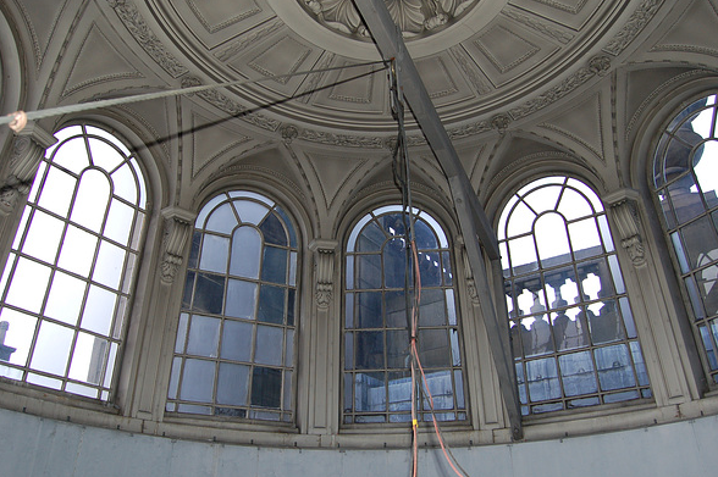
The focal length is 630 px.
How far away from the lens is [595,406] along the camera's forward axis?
6881 mm

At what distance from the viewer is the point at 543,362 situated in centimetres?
746

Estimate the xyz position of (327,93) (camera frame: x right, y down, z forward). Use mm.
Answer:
(-405, -1888, 8172)

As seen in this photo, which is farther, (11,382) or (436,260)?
(436,260)

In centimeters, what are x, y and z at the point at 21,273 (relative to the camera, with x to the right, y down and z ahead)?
(-336, 35, 623)

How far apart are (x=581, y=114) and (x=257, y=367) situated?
16.9 ft

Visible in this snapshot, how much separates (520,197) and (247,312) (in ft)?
12.9

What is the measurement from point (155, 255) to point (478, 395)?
4198mm

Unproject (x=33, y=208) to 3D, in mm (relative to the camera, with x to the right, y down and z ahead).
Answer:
(-3385, -317, 6517)

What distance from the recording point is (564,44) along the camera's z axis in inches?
287

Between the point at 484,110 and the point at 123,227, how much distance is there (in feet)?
15.5

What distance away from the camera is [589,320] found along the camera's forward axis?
24.2 feet

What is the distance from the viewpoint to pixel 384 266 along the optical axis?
27.9 ft

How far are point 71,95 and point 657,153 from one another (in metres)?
6.77

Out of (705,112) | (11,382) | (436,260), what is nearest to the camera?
(11,382)

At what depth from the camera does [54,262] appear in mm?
6583

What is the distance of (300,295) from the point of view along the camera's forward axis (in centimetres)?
830

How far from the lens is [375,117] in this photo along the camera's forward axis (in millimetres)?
8390

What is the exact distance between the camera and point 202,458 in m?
6.59

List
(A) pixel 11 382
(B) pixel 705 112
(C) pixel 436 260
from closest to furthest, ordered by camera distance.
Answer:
(A) pixel 11 382, (B) pixel 705 112, (C) pixel 436 260

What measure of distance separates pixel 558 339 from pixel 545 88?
10.1ft

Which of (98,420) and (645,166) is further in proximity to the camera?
(645,166)
